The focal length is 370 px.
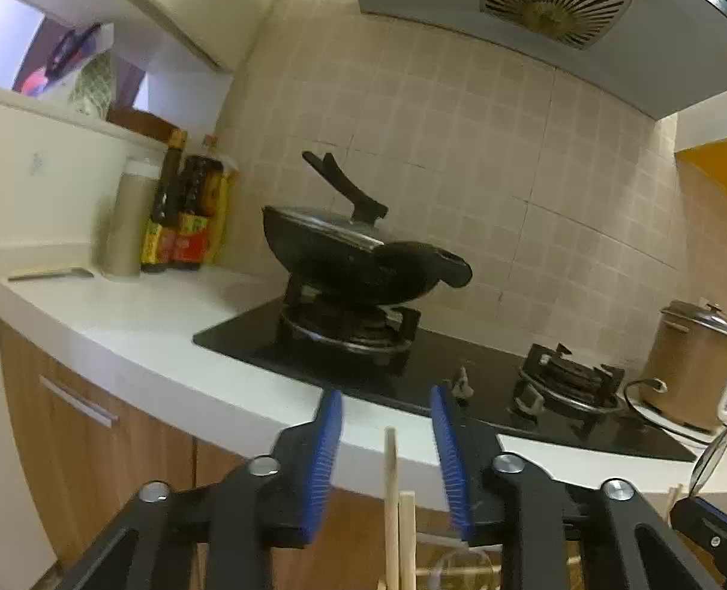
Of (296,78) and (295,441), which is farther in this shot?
(296,78)

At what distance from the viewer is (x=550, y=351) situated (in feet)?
1.95

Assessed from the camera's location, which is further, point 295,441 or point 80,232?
point 80,232

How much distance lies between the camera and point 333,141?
83.5 centimetres

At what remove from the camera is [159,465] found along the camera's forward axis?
13.03 inches

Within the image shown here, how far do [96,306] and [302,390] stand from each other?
29.6 centimetres

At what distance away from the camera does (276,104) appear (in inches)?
32.83

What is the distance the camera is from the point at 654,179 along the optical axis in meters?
0.75

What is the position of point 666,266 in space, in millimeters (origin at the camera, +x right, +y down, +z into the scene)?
(849, -87, 779)

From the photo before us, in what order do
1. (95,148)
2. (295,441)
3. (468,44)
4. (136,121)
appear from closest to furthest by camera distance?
1. (295,441)
2. (95,148)
3. (136,121)
4. (468,44)

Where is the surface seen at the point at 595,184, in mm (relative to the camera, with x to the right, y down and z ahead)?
(588, -291, 780)

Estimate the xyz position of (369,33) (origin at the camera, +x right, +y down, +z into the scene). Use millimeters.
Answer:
(3, -683, 787)

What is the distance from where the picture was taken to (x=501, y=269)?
836 millimetres

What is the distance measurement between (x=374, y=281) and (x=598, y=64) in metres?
0.85

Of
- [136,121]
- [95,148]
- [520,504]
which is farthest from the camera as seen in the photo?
[136,121]

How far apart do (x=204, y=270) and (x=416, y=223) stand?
49.9cm

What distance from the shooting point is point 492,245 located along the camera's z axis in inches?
32.70

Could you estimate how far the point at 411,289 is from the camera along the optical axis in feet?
1.74

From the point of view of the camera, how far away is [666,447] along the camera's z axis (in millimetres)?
378

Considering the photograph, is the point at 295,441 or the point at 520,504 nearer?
the point at 520,504

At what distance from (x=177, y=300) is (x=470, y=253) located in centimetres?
63.4

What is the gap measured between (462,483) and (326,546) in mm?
331

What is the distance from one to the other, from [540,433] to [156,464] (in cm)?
43.8
